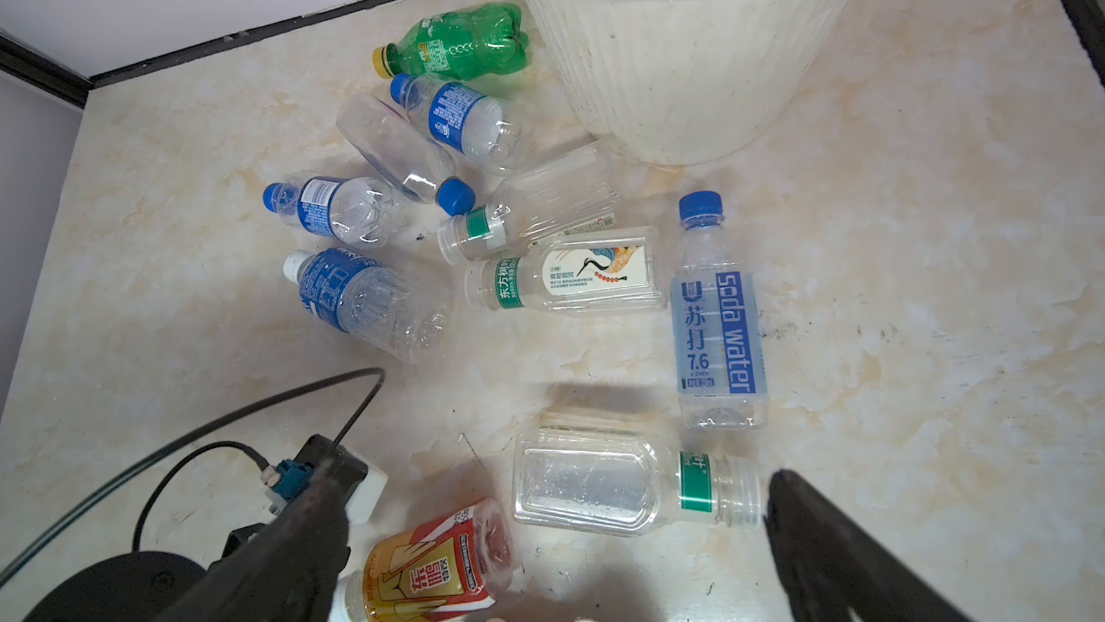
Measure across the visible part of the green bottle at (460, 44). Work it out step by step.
Actual size ~ 16.3 cm
Edge pixels: (373, 58), (526, 34)
Size in the image = sqrt((526 - 373)**2 + (58 - 34)**2) = 155 px
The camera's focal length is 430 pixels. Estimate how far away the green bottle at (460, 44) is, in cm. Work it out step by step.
Depth = focal length * actual size / size in the image = 430 * 16.3 / 155 = 45.2 cm
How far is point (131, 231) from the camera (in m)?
0.531
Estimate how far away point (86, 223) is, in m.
0.552
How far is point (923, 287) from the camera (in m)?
0.319
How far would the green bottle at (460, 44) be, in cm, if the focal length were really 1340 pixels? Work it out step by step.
Depth = focal length * actual size / size in the image = 1340 * 16.3 / 155 = 140.9 cm
